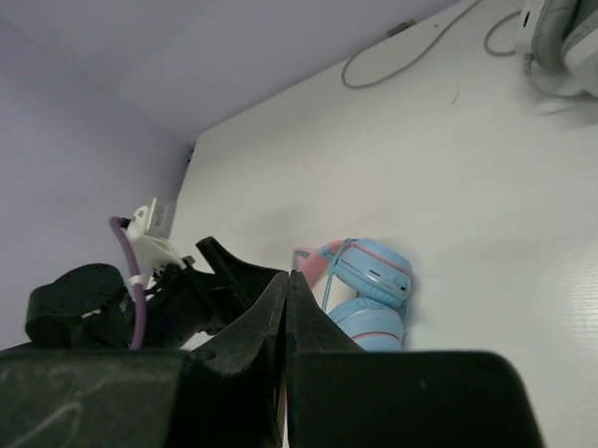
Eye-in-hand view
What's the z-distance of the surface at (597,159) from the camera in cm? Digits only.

35.5

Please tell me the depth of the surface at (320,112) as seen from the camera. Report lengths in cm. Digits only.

68.1

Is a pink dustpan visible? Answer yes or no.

No.

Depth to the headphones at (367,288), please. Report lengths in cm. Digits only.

37.9

